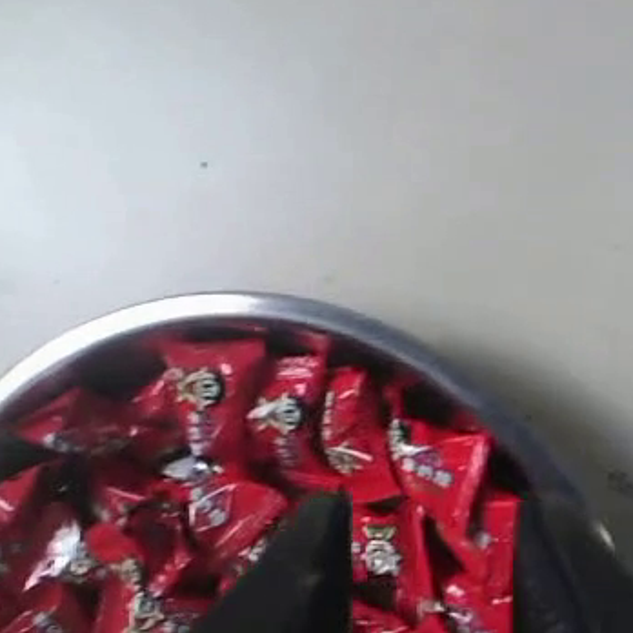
[request] Which way is the bowl at (95, 355), left or right of the gripper jaws?
[reply] Left
